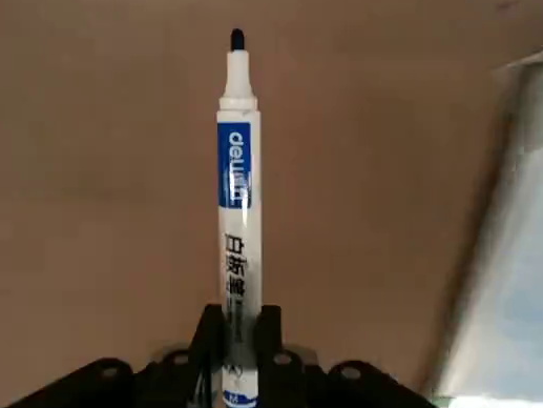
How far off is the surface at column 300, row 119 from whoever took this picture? About 25 centimetres.
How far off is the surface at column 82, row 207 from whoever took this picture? About 29 centimetres.
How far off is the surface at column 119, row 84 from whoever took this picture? About 25 centimetres.
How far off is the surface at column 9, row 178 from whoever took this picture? About 29 centimetres.
